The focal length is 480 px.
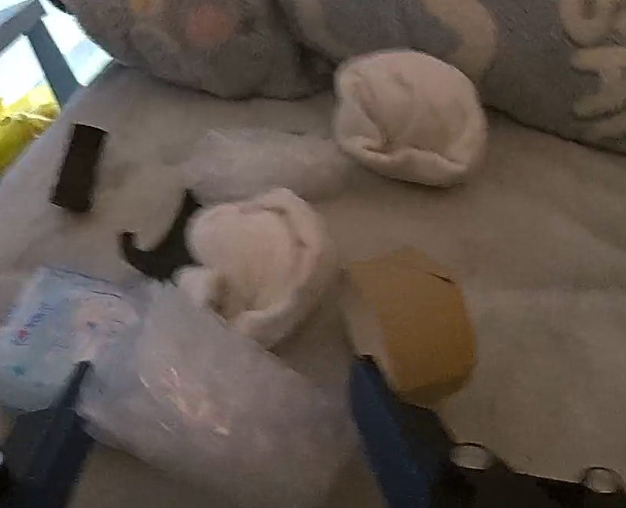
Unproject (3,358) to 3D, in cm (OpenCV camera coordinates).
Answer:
(-9.7, 3.5, 12.6)

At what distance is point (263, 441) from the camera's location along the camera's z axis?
0.332 ft

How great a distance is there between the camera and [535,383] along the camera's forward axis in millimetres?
135

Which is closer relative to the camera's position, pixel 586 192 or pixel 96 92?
pixel 586 192

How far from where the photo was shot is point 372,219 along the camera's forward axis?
195 mm

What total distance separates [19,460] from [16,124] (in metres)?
1.236

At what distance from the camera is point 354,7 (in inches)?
8.13

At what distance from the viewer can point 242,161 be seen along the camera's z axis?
17.4 centimetres

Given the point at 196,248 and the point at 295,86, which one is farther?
the point at 295,86

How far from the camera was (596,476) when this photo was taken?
73 millimetres

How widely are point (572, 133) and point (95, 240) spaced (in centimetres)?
23.8

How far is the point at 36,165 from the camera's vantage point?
0.833 ft

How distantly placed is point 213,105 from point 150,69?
0.154 ft

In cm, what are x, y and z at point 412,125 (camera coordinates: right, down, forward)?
(4.1, -5.0, 18.2)

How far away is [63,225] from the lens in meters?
0.206

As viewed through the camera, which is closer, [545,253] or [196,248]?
[196,248]

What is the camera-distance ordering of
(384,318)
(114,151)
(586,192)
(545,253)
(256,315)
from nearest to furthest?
(384,318)
(256,315)
(545,253)
(586,192)
(114,151)

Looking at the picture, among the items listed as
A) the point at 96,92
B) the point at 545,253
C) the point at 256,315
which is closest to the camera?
the point at 256,315

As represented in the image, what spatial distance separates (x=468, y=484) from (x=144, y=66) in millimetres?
276

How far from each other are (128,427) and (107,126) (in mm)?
232

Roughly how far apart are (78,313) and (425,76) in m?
0.157

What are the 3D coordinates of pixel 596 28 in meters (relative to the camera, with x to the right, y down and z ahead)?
(0.137, -0.100, 0.174)

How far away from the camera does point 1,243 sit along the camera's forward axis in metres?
0.203
